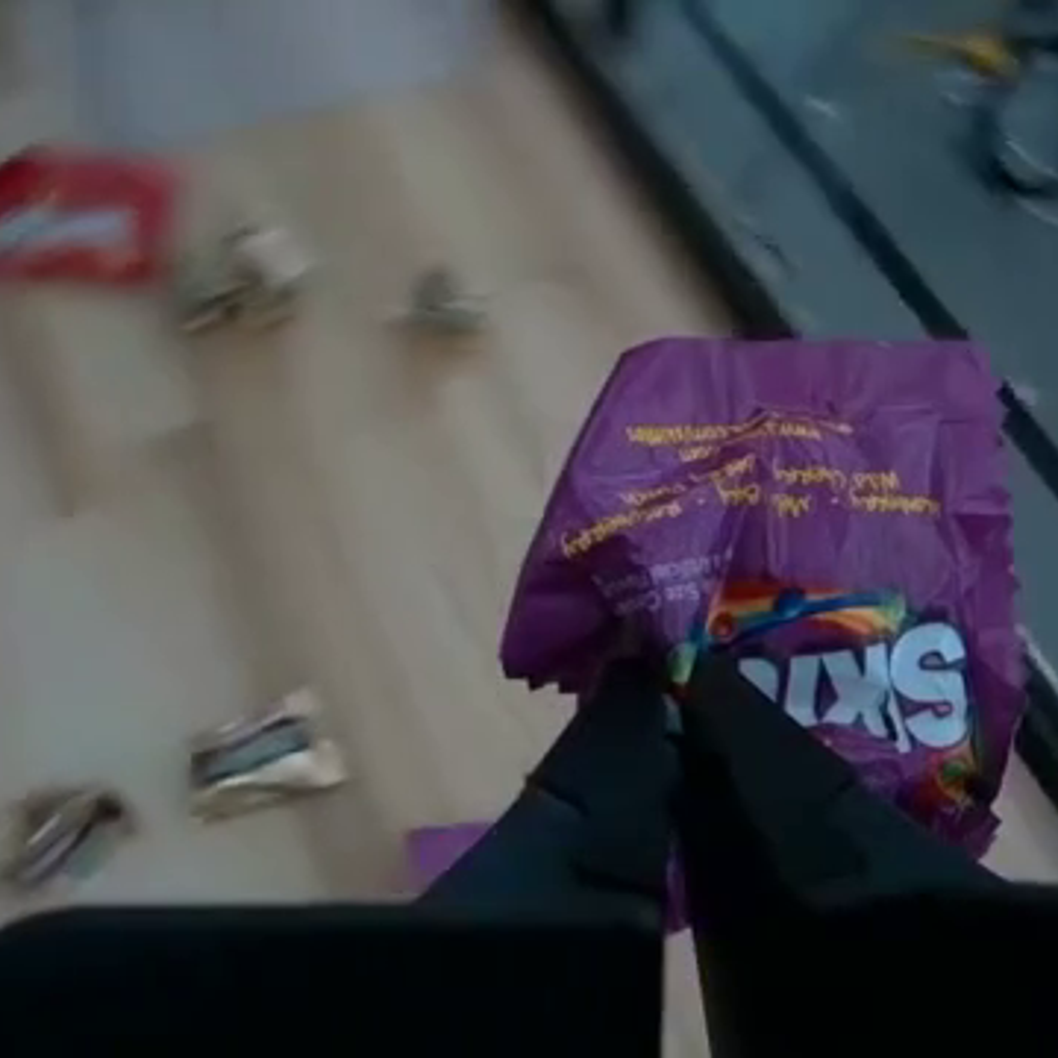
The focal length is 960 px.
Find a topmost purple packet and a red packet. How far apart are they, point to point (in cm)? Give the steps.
Topmost purple packet: pixel (774, 524), depth ~ 11.1 cm
Red packet: pixel (69, 216), depth ~ 42.0 cm
Difference across the image ~ 27.6 cm
Depth difference = 42.0 - 11.1 = 30.9 cm
Distance = sqrt(difference across the image**2 + depth difference**2) = sqrt(27.6**2 + 30.9**2) = 41.4 cm
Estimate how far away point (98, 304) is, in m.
0.414
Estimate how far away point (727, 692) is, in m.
0.095
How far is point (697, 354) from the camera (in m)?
0.116
